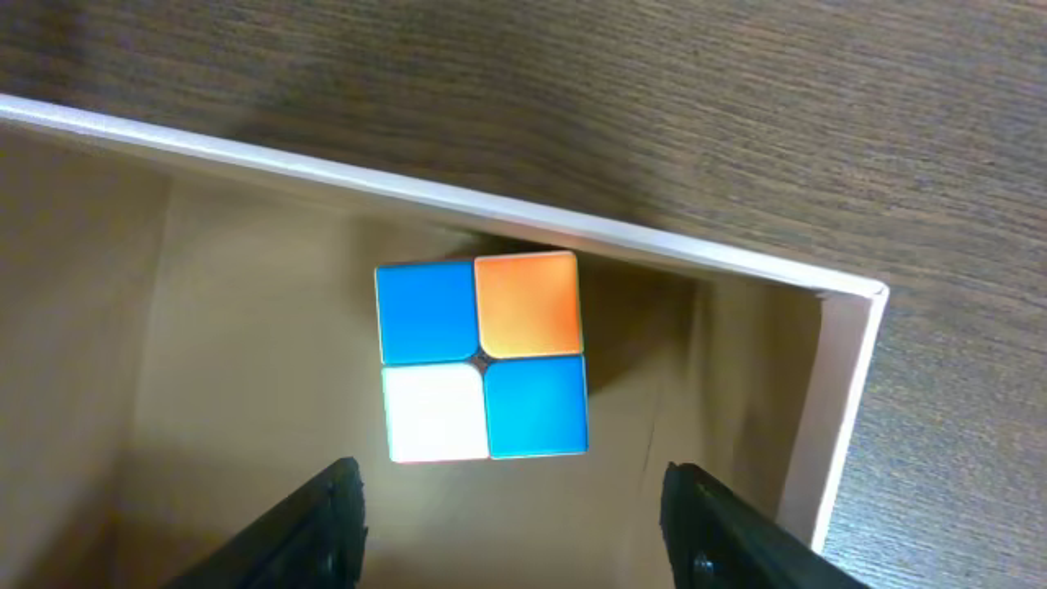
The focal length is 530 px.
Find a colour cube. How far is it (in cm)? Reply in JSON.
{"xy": [478, 316], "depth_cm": 12.8}
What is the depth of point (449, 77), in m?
0.180
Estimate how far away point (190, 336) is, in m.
0.187
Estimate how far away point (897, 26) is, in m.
0.172
